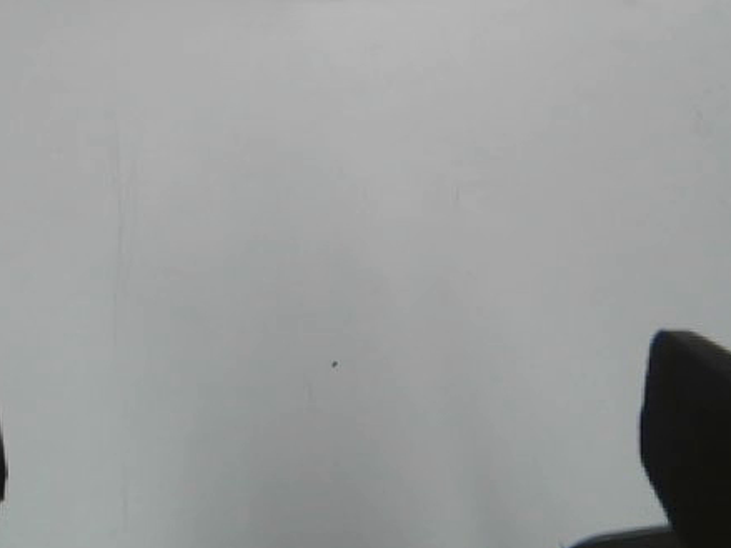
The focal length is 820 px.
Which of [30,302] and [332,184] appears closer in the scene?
[30,302]

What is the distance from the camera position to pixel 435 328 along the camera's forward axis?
0.39 meters

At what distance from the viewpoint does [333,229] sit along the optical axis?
41.4 centimetres

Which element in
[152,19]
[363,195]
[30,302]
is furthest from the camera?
[152,19]

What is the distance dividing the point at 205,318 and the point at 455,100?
0.19m

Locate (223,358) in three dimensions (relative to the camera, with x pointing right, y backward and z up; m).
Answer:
(-0.065, -0.378, -0.039)

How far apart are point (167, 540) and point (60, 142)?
211 millimetres

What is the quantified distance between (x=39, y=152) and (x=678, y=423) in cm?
37.9

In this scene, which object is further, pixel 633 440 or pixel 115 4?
pixel 115 4

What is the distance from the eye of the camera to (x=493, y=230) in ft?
1.38

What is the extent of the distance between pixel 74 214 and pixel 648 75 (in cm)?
32.9

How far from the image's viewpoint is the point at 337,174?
1.408 ft

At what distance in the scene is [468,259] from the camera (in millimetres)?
413

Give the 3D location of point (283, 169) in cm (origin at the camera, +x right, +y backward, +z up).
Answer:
(-4.3, -42.8, 5.5)

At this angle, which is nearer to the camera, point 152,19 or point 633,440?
point 633,440

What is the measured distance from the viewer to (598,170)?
0.45 m

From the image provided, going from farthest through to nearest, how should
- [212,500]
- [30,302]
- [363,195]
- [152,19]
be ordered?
[152,19] > [363,195] > [30,302] > [212,500]

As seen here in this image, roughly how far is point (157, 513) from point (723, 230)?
1.010ft

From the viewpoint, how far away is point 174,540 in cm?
34.1

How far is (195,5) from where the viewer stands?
18.68 inches

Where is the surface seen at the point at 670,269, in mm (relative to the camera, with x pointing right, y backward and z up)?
(151, -421, 3)

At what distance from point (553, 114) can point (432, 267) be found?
0.404 feet

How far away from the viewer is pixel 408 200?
425 millimetres
